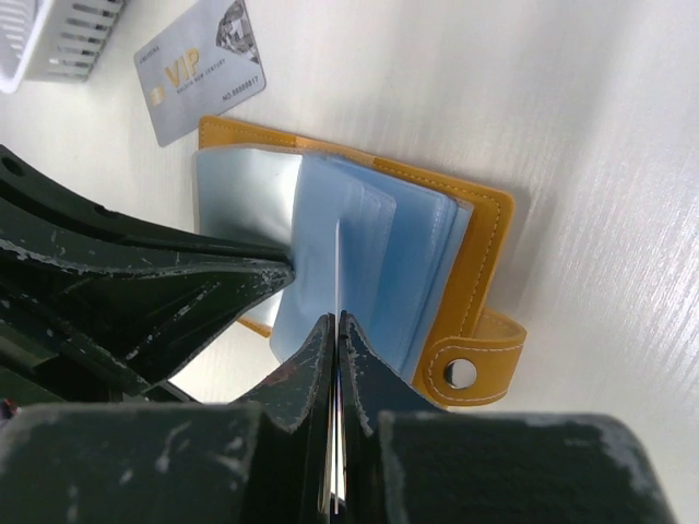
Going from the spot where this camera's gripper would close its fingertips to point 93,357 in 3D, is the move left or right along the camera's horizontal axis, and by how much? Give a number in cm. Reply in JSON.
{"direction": "left", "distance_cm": 9.1}

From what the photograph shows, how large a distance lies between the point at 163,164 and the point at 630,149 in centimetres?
22.6

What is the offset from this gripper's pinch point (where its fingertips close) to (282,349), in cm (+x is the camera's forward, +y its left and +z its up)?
(5.2, 2.8, -1.9)

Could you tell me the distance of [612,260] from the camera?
0.141 meters

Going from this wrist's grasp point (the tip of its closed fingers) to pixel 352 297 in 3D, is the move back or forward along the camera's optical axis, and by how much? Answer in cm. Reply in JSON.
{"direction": "forward", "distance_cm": 2.3}

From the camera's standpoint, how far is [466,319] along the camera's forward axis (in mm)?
157

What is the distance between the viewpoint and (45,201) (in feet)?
0.472

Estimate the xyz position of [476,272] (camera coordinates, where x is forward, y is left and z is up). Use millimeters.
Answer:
(153, -45, -2)

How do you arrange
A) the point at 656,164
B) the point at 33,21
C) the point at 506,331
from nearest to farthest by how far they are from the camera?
the point at 656,164, the point at 506,331, the point at 33,21

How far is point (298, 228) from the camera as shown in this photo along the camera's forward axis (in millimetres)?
189

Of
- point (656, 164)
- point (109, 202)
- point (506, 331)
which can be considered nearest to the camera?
point (656, 164)

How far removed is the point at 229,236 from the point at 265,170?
40 millimetres

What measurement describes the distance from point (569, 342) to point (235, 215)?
151 mm

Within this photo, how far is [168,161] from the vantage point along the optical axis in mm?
241

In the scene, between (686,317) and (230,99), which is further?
(230,99)

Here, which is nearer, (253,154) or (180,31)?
(253,154)

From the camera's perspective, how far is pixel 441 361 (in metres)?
0.151

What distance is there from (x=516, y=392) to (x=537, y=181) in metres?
0.081

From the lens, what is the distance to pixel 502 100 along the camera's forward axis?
148 millimetres

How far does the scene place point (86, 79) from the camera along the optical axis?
10.45 inches

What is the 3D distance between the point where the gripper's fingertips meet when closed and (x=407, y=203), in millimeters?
49

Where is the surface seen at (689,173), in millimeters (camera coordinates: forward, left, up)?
(126, -101, 28)

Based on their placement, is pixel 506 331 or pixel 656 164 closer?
pixel 656 164

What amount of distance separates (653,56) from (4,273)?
0.204 m

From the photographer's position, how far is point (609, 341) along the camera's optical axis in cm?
14.6

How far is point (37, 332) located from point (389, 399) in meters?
0.120

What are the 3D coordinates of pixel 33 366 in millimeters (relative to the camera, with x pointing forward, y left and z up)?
(139, 104, -33)
